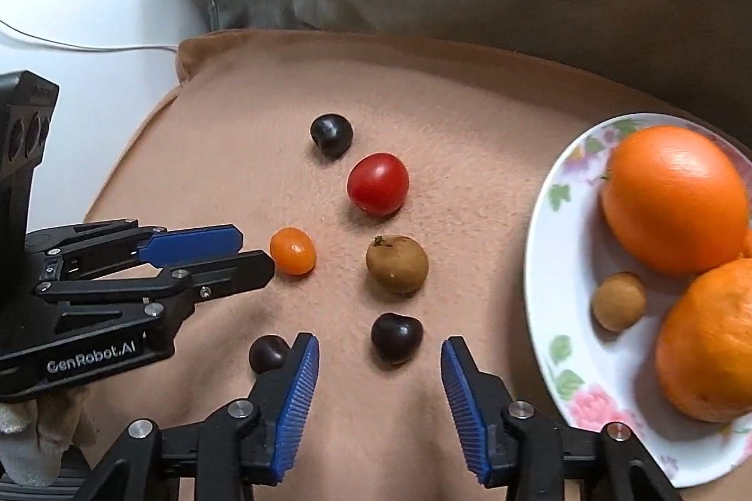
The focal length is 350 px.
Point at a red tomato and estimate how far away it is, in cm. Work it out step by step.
Location: (378, 180)
Endpoints: (365, 211), (393, 155)
Size in pixels = sqrt((393 - 365)**2 + (211 - 155)**2) = 63 px
True size ~ 3.3 cm
Depth = focal length * true size / size in pixels = 350 * 3.3 / 63 = 18.3 cm
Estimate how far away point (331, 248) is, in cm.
19.2
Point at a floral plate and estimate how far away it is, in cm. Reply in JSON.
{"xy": [598, 376], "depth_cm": 11.3}
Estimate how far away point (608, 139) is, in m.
0.136
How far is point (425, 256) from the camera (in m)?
0.158
